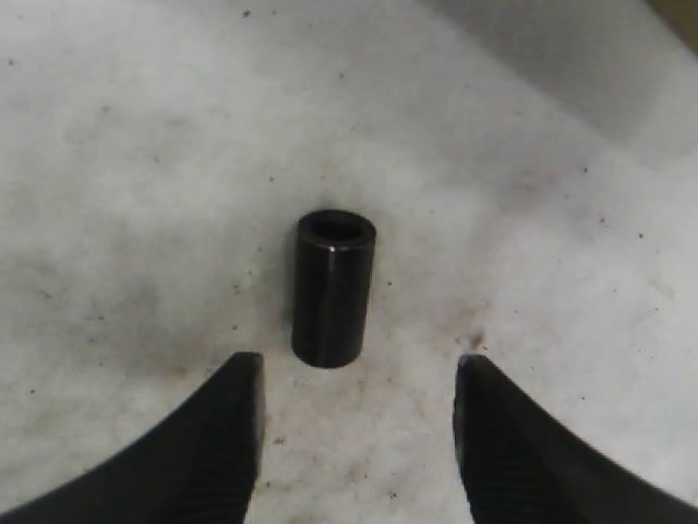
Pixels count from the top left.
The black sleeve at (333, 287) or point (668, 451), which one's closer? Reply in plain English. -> It looks like the black sleeve at (333, 287) is nearer.
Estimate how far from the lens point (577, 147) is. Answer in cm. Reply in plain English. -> About 14.5 cm.
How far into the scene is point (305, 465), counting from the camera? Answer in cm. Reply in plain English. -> Somewhere near 17.7 cm.
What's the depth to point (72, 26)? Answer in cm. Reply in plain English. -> About 9.5 cm from the camera.
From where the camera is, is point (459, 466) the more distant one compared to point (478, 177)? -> no
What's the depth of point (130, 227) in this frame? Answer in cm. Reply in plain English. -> Approximately 11.6 cm.
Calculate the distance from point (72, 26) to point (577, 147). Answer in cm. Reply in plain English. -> Around 12.1 cm.
